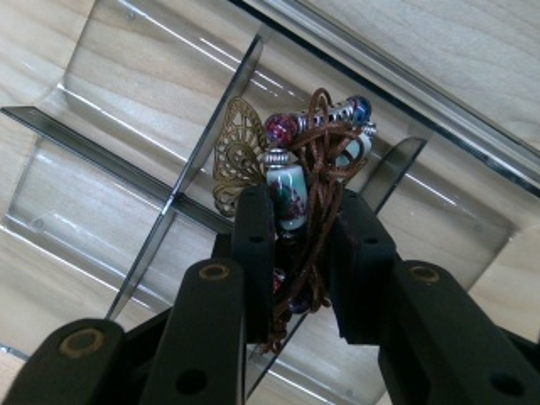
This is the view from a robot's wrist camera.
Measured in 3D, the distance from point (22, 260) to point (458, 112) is 18.5 cm.
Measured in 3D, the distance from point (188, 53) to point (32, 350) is 14.9 cm.
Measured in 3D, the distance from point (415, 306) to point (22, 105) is 15.2 cm.
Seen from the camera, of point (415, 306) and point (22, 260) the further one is point (22, 260).
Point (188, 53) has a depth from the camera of 13.1 cm.
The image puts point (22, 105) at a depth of 13.9 cm.
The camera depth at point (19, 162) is 14.5 cm.
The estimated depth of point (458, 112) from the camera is 13.2 cm.
